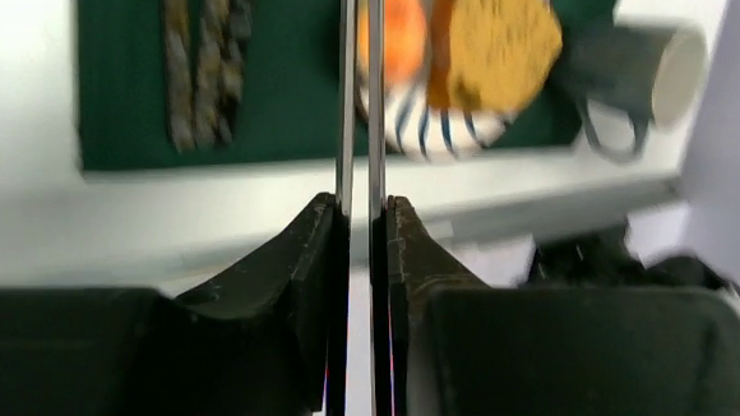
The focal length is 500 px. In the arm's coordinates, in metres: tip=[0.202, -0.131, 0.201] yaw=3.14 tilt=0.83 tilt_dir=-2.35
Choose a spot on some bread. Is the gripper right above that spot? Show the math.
Bread: at (494, 31)
Spot straight below the gripper: (187, 101)
Error right in the picture ≈ 0.192 m
Error up in the picture ≈ 0.030 m
Picture right, in the arm's axes = (cos(yaw), sin(yaw)) = (cos(3.14), sin(3.14)) = (-1.000, 0.002)
Picture up, in the arm's axes = (-sin(yaw), cos(yaw)) = (-0.002, -1.000)
Move = error right × picture right + error up × picture up = 0.192 × (-1.000, 0.002) + 0.030 × (-0.002, -1.000) = (-0.192, -0.030) m
New position = tip + move = (0.202, -0.131) + (-0.192, -0.030) = (0.010, -0.161) m
Length of the move = √((-0.192)² + (-0.030)²) = 0.194 m
Lined up (within 0.02 m)? 0.194 ≥ 0.02, so no
